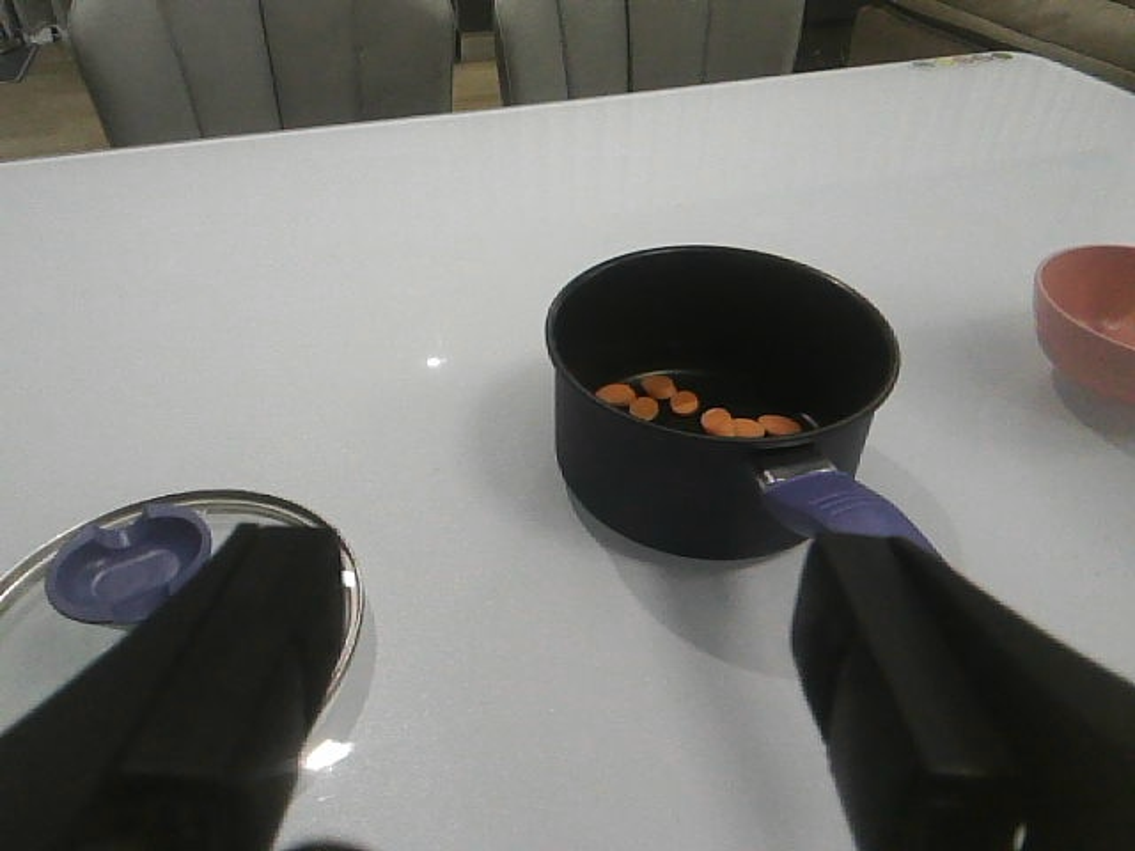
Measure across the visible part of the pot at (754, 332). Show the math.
Real size: about 16.7 cm
Opposite edges: (730, 248), (744, 557)
Size in pixels = sqrt((744 - 730)^2 + (557 - 248)^2) = 309 px
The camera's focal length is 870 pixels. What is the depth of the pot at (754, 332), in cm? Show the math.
Depth = focal length * real size / size in pixels = 870 * 16.7 / 309 = 47.0 cm
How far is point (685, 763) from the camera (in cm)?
34.0
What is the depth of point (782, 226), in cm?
69.6
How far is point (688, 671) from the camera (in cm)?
37.1
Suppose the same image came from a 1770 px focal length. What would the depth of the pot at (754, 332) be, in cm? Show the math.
Depth = focal length * real size / size in pixels = 1770 * 16.7 / 309 = 95.7 cm
